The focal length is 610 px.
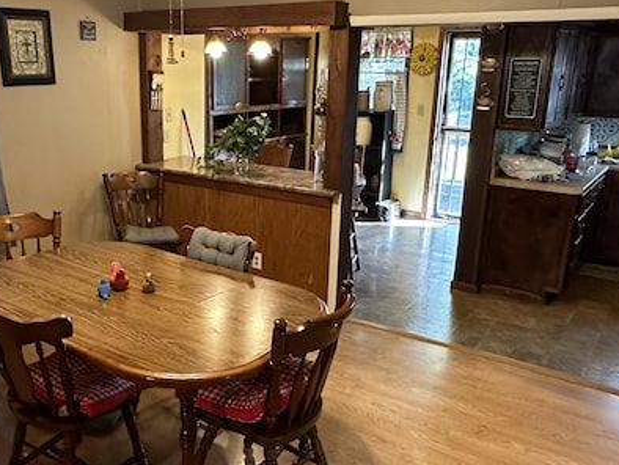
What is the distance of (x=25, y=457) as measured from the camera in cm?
238

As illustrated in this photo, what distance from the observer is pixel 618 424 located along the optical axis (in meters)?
3.27

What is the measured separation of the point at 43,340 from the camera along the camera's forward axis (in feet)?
6.37

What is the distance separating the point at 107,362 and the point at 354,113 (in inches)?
102

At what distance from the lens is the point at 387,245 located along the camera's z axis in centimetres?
636

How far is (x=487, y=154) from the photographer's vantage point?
4854mm

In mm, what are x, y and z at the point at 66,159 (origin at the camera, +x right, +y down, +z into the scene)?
(-1810, -546, 4384)

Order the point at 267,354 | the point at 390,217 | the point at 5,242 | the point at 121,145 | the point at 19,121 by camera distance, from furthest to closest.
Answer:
the point at 390,217 > the point at 121,145 > the point at 19,121 > the point at 5,242 > the point at 267,354

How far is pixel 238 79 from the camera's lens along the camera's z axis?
6.30 m

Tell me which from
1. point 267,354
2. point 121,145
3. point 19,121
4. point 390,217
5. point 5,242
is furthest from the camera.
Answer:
point 390,217

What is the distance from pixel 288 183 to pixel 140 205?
4.00ft

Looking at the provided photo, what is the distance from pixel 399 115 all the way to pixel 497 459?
201 inches

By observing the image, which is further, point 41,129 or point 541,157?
point 541,157

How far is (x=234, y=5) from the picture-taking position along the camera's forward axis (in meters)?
4.26

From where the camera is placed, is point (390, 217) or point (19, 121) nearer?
point (19, 121)

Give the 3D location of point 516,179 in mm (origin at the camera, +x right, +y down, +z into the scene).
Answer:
(1558, -400, 4872)

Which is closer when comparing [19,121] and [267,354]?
[267,354]

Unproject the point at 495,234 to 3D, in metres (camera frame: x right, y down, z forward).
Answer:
(1.44, 0.02, 4.99)

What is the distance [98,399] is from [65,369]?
263mm

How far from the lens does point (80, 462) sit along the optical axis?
2.33 metres

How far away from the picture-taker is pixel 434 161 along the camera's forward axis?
7345 mm

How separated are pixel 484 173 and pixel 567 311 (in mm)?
1203

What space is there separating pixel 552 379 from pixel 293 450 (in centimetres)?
188
